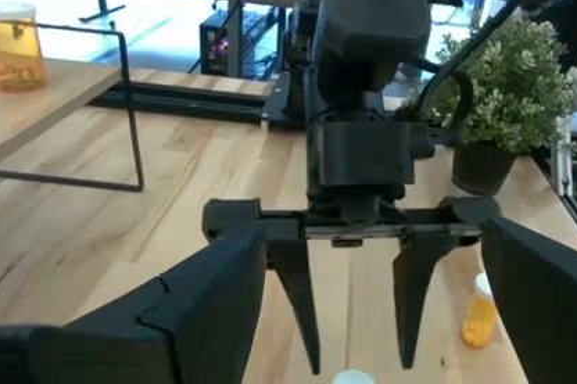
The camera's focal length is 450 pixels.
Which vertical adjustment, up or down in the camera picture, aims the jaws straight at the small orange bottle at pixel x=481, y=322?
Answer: down
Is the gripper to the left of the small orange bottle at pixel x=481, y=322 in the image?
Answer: yes
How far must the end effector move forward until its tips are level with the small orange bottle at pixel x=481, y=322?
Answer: about 20.1cm
